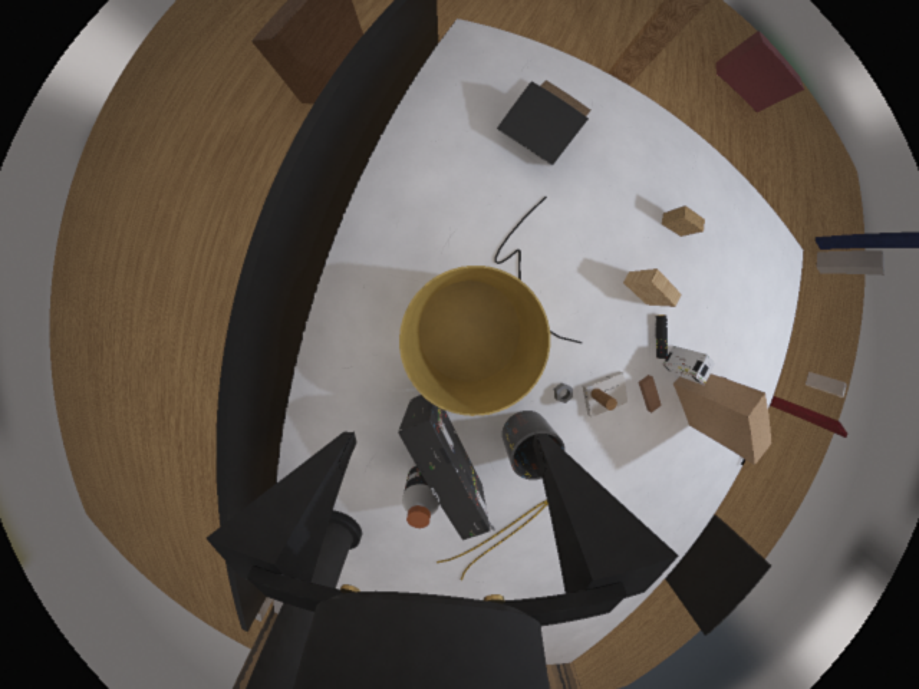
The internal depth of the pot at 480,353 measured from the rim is 10.8 centimetres.
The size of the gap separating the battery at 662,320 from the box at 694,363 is 0.9 centimetres.
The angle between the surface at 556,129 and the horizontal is 28 deg.
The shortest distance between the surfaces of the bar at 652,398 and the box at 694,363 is 3.3 centimetres.
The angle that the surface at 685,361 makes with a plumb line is 0 deg.
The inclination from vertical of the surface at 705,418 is 0 deg.
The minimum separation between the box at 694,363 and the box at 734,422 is 2.1 centimetres.
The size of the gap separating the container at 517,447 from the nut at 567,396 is 3.2 centimetres.
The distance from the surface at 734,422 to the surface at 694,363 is 11.3 centimetres.
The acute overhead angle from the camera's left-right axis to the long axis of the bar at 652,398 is 60 deg.
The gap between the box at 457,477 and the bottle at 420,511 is 1.1 centimetres.
